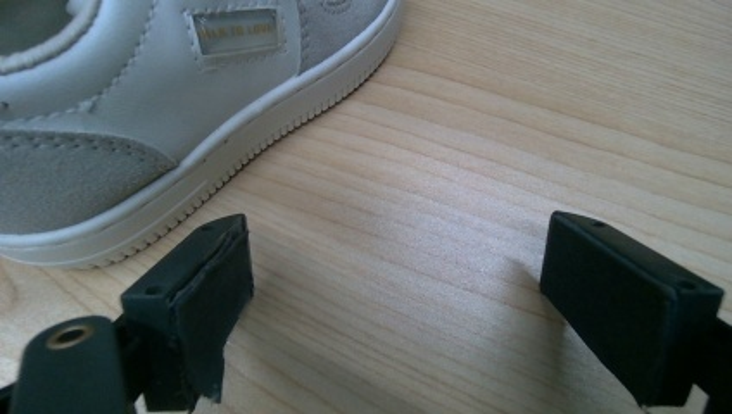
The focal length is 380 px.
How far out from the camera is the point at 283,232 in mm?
110

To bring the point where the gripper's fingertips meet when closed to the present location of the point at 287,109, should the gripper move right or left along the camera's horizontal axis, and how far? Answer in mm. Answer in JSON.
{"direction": "left", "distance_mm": 33}

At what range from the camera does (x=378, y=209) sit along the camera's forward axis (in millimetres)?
114

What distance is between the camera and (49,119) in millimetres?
69

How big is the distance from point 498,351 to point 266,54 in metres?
0.10

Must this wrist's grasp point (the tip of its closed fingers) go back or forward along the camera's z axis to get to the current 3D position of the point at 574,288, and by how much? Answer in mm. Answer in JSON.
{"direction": "back", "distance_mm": 33}

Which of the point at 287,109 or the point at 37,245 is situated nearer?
the point at 37,245

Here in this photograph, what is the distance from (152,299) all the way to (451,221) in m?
0.08

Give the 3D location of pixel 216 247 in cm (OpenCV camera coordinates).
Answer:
(-2.9, 0.8, 7.2)

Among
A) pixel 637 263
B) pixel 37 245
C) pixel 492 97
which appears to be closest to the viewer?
pixel 637 263

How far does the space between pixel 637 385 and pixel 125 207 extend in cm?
11.4

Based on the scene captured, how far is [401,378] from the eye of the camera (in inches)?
3.58

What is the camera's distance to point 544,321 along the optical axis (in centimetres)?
9.8

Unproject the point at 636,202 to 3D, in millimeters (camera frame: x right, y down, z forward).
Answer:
(84, -2, 115)

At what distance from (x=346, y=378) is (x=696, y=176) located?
126 millimetres

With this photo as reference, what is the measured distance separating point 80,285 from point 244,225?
0.183 feet

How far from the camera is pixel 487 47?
0.491ft

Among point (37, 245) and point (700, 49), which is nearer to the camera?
point (37, 245)

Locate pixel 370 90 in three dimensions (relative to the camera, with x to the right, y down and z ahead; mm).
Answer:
(2, -43, 138)

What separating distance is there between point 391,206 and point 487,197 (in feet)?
0.10

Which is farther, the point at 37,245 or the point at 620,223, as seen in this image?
the point at 620,223

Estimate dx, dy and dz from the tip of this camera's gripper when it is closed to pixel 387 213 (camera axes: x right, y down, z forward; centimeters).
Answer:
(-0.2, -0.7, 0.1)

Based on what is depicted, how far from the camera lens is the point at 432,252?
0.351 ft

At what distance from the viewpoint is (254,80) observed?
10.2 centimetres

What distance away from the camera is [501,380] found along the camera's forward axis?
0.09 meters

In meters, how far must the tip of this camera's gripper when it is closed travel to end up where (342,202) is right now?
0.02

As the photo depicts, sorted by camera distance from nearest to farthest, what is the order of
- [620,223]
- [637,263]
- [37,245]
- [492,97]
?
[637,263] < [37,245] < [620,223] < [492,97]
